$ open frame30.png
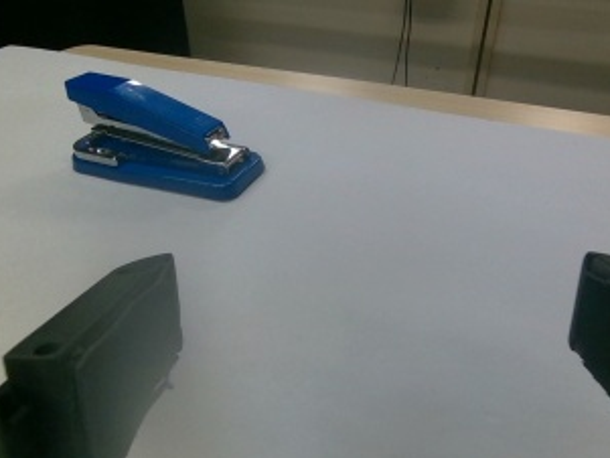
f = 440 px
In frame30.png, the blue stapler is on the left.
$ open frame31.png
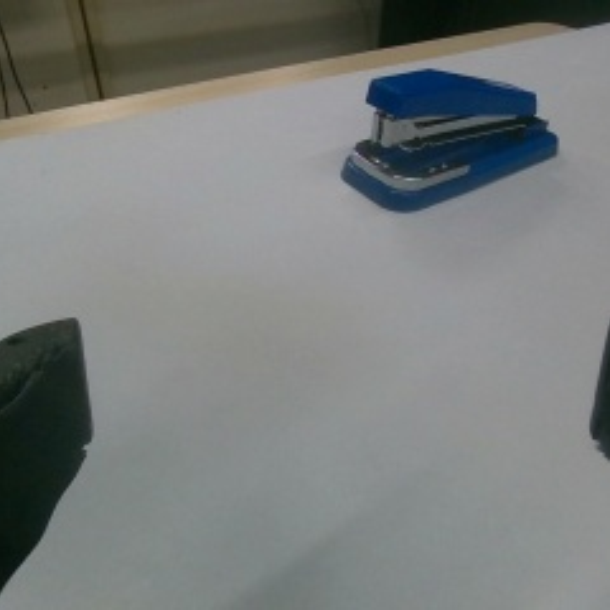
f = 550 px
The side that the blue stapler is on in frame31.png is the right.
